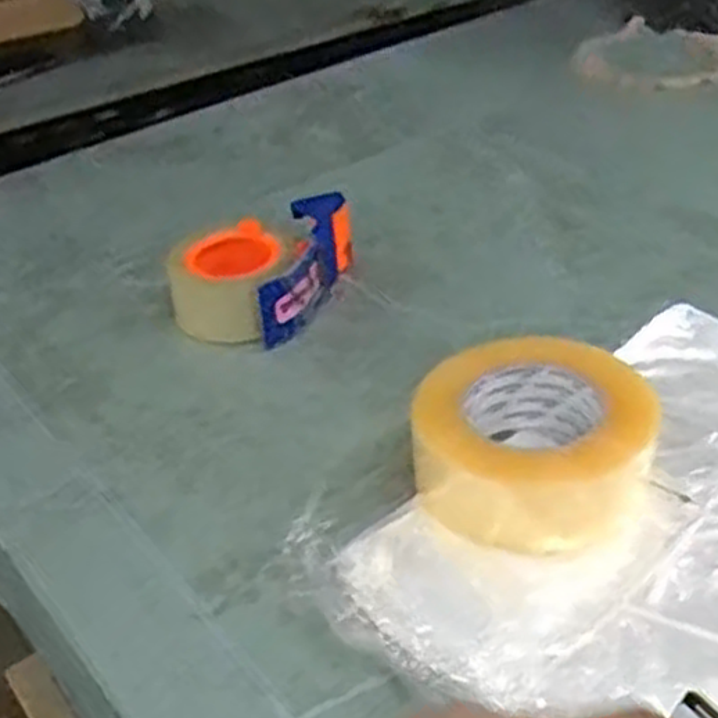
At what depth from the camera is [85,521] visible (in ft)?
1.991

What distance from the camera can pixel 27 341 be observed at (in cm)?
78.4

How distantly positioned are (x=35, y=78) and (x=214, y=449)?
1.346 m

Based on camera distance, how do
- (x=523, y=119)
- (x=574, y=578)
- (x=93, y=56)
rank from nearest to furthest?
(x=574, y=578)
(x=523, y=119)
(x=93, y=56)

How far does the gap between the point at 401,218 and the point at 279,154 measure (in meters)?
0.240

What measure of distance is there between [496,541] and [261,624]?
0.137m

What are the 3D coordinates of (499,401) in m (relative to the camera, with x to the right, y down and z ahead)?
(0.086, 0.026, 0.602)

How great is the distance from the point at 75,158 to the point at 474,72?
492mm

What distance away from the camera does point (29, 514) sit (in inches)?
24.53

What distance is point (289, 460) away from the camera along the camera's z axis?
0.636 m

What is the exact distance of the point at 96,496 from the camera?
0.624 m

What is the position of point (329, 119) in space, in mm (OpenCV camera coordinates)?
(-36, -283, 1155)

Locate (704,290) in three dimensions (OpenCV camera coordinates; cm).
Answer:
(27.2, -5.4, 78.1)

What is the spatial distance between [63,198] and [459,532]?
0.634 metres

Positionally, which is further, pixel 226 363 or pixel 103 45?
pixel 103 45

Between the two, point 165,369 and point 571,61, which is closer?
point 165,369

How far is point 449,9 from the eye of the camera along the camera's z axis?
2.002 metres

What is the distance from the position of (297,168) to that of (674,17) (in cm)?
55.8

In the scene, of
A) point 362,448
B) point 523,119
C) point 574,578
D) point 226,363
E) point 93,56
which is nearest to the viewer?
point 574,578

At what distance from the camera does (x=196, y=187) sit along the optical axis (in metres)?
1.010

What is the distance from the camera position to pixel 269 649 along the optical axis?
51.5 centimetres

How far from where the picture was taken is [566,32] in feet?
4.249

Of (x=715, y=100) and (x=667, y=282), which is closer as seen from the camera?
(x=667, y=282)
